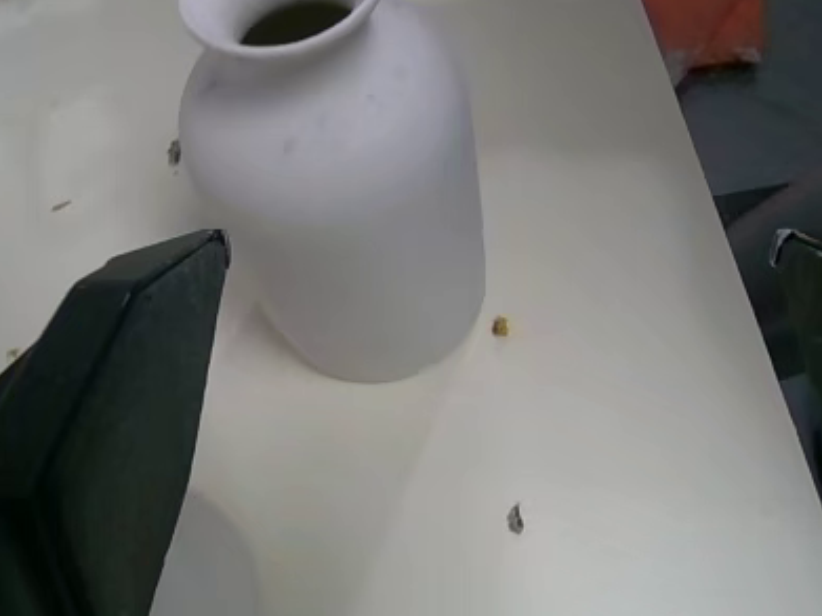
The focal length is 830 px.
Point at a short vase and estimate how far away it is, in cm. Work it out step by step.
Location: (337, 173)
Edge pixels: (214, 213), (461, 78)
Apparent span = sqrt((461 - 214)^2 + (213 - 78)^2) = 281 px
True span ≈ 7.1 cm
Distance from the camera = focal length * true span / apparent span = 830 * 7.1 / 281 = 21.0 cm
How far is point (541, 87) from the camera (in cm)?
33.8
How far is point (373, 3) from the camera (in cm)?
18.0
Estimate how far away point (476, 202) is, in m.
0.249
